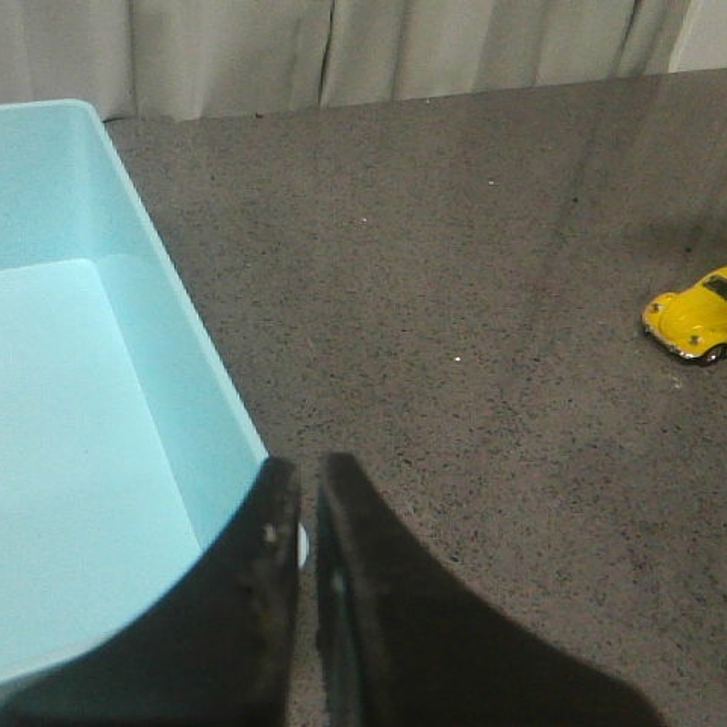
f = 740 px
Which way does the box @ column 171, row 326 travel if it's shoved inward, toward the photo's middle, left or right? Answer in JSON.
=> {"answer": "right"}
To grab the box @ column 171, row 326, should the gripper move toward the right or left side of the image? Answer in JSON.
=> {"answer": "left"}
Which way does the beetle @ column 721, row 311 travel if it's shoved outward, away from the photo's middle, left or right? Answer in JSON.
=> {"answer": "right"}
